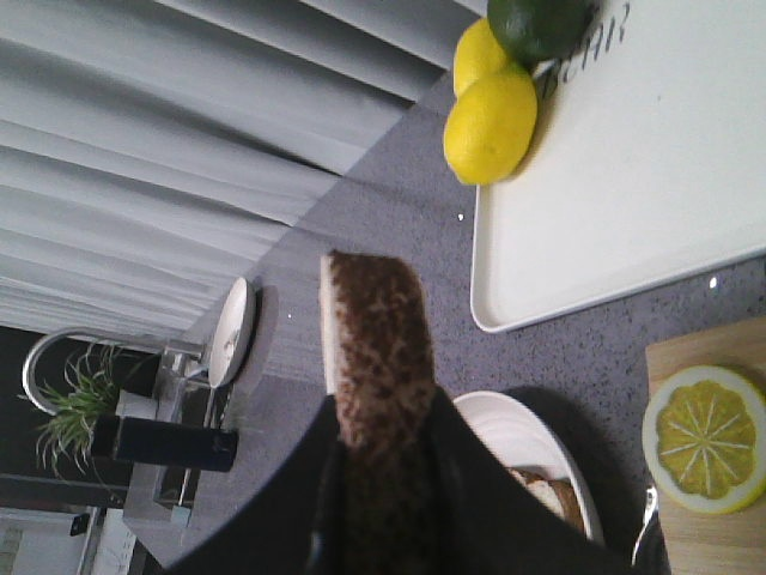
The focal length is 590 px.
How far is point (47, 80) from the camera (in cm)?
72.3
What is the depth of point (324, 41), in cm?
63.2
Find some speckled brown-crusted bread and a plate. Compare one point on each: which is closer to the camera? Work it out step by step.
Speckled brown-crusted bread: at (376, 340), depth ≈ 9.9 cm
Plate: at (235, 322), depth ≈ 109.3 cm
Comparison: 9.9 < 109.3
Closer to the camera: speckled brown-crusted bread
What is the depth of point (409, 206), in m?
0.607
